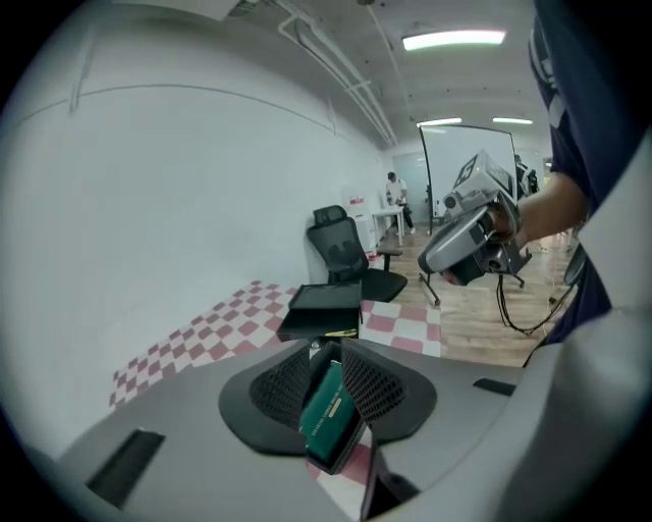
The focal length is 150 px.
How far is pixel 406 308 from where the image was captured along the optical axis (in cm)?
45.9

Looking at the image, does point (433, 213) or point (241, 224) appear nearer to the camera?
point (241, 224)

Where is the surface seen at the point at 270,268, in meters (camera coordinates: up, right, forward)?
(-0.049, -0.401, 1.091)

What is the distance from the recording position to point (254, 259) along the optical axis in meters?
0.977

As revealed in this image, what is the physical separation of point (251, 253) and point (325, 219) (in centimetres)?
75.0

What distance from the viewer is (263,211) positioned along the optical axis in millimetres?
1024

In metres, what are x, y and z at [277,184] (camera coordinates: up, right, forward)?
(0.621, -0.378, 1.117)

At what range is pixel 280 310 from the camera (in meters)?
0.614

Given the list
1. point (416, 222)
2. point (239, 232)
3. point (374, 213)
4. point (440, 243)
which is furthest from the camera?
point (416, 222)

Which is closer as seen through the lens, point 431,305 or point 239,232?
point 239,232

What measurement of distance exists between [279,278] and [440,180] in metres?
1.671

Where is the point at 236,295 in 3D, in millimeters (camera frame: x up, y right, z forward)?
(-198, -526, 833)

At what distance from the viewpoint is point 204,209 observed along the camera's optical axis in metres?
0.694

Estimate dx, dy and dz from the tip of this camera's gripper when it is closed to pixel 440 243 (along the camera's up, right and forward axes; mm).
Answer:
(74, 115, 31)

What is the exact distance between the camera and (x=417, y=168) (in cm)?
348.1

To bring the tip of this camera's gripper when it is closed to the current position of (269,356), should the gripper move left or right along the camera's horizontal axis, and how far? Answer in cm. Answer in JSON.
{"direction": "left", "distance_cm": 4.0}

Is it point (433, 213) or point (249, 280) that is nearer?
point (249, 280)

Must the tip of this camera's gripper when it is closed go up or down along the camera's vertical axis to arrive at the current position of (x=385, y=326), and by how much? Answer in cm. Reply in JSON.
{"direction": "down", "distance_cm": 13.8}

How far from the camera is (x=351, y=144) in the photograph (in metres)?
2.371

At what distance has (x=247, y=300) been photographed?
750 millimetres

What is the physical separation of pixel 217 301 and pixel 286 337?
2.036 feet

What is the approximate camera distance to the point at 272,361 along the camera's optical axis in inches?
2.89

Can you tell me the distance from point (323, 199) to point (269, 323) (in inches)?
57.38

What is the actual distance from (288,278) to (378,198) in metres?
3.204

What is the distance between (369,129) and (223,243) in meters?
4.726

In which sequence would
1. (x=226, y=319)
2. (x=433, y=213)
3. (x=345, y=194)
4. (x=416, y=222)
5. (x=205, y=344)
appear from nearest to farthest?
(x=205, y=344) → (x=226, y=319) → (x=433, y=213) → (x=345, y=194) → (x=416, y=222)

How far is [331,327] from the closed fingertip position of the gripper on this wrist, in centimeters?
38.6
